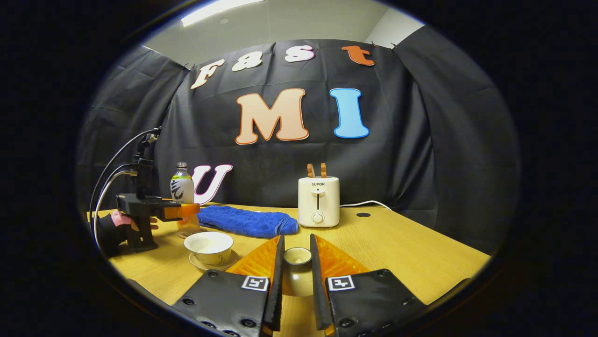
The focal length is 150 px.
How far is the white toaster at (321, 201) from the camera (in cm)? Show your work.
Real span ≈ 12.5 cm
Edges: (298, 201), (339, 201)
Span in pixels = 339 - 298 = 41 px
Depth = focal length · real span / span in pixels = 150 · 12.5 / 41 = 45.7 cm
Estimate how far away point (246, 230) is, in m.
0.368
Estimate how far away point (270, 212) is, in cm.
52.6
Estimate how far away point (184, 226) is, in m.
0.281
